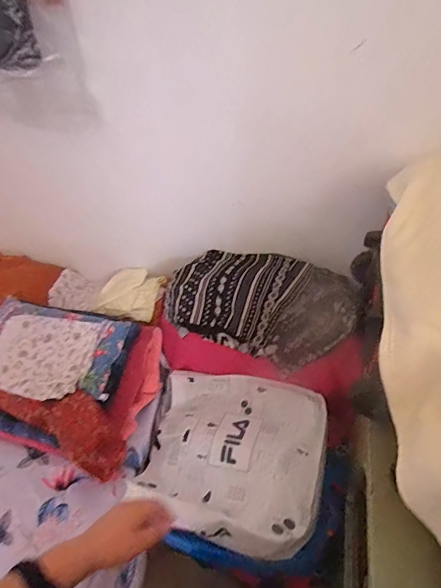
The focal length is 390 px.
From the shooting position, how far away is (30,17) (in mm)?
657

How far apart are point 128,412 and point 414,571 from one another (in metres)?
0.652

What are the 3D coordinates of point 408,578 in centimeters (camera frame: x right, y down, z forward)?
(28.5, 43.3, 59.9)

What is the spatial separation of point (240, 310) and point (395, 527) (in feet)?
1.665

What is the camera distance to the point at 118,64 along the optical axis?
35.65 inches

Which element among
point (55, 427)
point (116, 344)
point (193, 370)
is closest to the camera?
point (55, 427)

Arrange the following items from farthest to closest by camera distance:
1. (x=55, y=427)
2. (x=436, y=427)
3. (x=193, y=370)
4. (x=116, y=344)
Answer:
(x=193, y=370), (x=116, y=344), (x=55, y=427), (x=436, y=427)

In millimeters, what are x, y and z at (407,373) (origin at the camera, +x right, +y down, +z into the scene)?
(251, 106, 529)

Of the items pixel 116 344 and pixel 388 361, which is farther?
pixel 116 344

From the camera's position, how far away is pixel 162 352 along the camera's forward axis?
1.118 metres

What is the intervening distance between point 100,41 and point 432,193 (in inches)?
29.21

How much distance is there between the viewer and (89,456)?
0.855m

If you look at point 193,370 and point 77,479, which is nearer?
point 77,479

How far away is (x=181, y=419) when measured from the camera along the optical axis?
998mm

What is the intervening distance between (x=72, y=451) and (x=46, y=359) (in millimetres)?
247

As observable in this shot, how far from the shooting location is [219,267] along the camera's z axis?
103.2 centimetres

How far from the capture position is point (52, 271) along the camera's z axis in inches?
52.91

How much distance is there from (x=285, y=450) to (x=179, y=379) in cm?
35.7

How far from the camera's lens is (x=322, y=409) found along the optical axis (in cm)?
92.7

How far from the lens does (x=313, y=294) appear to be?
1003 mm

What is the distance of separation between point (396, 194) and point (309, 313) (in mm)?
370

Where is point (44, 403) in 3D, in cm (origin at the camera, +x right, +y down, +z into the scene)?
(-41.2, 25.7, 92.2)

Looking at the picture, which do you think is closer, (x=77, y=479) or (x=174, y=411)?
(x=77, y=479)
